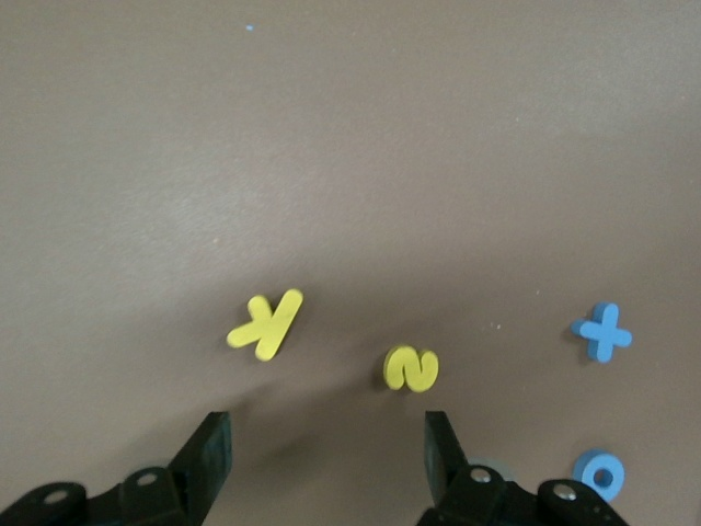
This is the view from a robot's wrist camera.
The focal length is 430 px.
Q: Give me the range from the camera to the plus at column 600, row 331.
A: roughly 214 millimeters
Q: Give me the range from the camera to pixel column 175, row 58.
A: roughly 183 millimeters
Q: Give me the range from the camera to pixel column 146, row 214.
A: roughly 182 millimeters
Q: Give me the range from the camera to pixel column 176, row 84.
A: roughly 183 millimeters
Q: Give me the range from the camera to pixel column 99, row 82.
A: roughly 178 millimeters
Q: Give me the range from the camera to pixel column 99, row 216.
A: roughly 179 millimeters
